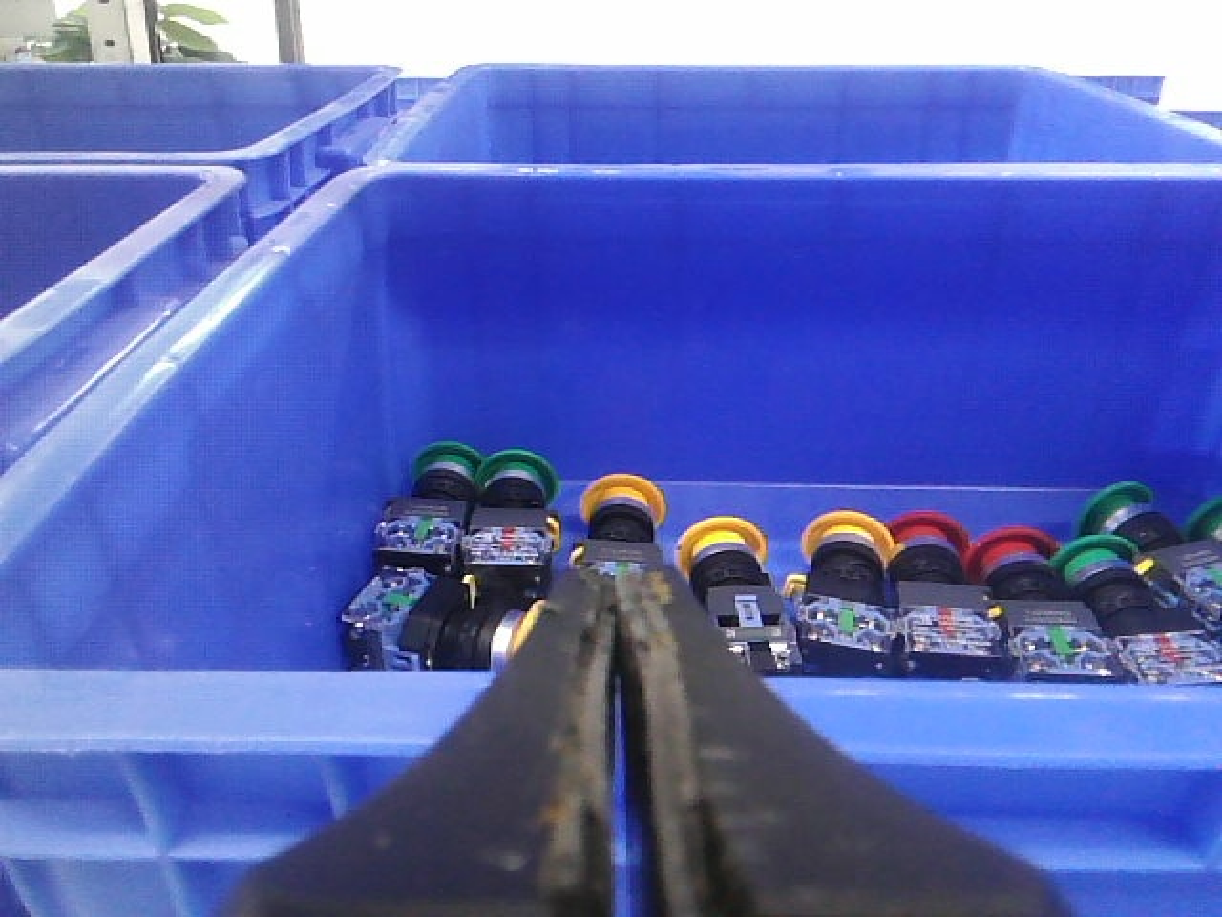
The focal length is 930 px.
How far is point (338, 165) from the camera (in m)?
0.523
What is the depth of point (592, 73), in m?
0.686
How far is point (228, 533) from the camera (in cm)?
26.2
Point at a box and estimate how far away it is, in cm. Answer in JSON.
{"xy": [527, 115], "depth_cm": 69.9}
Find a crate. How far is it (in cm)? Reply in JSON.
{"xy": [298, 128], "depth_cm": 48.5}
